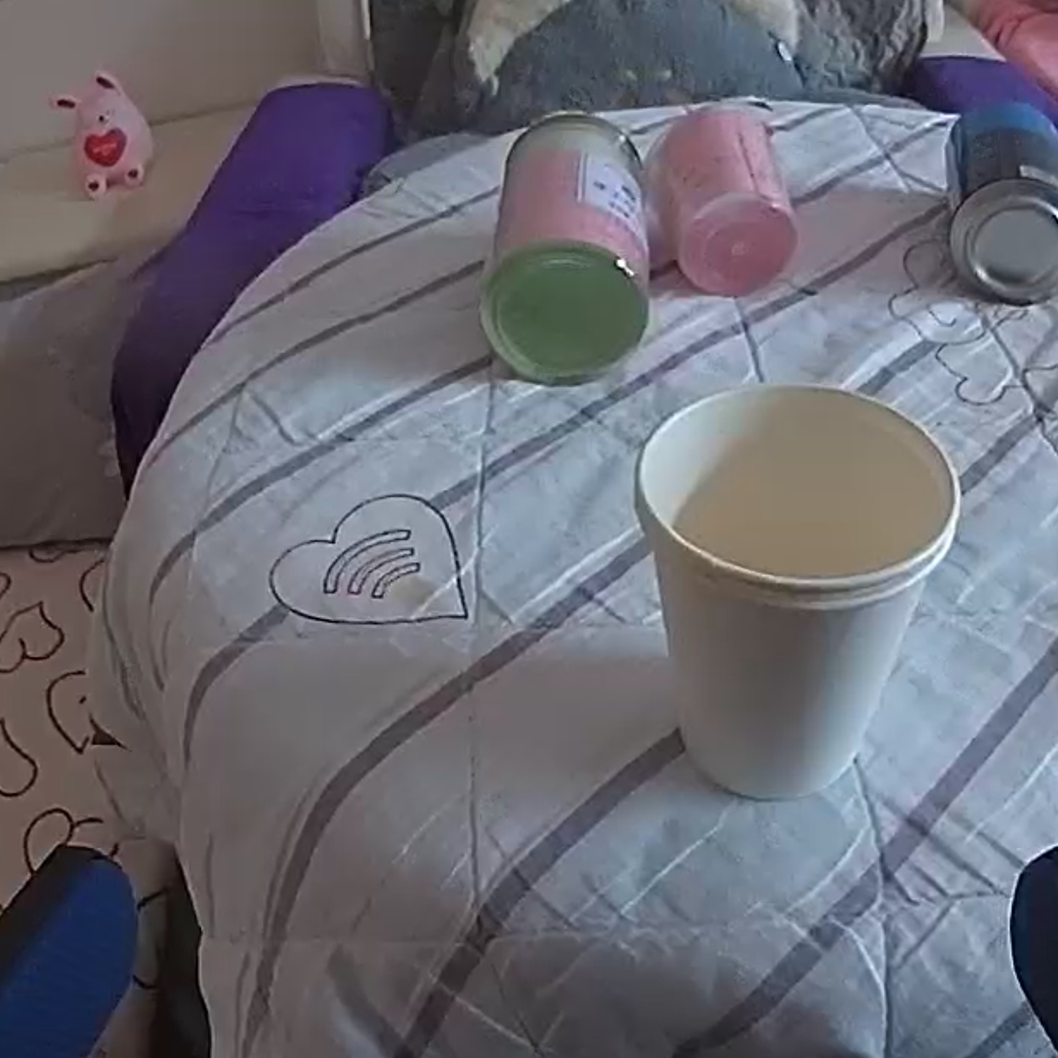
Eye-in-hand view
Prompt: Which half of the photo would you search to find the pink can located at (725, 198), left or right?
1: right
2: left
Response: 1

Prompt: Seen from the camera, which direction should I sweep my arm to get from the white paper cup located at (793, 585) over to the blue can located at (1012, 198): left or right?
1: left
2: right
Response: 2

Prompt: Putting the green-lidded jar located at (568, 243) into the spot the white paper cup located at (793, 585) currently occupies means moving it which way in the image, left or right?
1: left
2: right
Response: 2

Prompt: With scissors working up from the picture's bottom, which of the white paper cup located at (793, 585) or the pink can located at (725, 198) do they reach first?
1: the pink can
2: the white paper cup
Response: 2

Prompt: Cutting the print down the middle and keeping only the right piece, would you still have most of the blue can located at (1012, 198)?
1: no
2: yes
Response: 2

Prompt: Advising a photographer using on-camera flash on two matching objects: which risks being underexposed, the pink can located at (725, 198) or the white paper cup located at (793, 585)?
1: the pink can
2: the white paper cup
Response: 1

